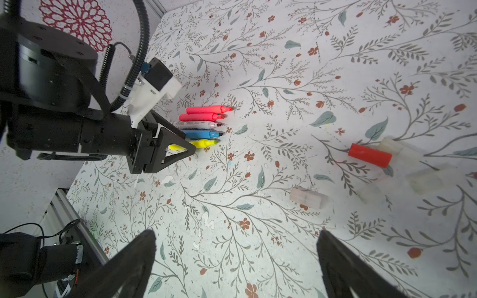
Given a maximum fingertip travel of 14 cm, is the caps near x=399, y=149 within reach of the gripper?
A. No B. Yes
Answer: A
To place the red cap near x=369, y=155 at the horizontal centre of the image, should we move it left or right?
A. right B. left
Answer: B
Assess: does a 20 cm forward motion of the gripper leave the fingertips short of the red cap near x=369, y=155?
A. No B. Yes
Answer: A
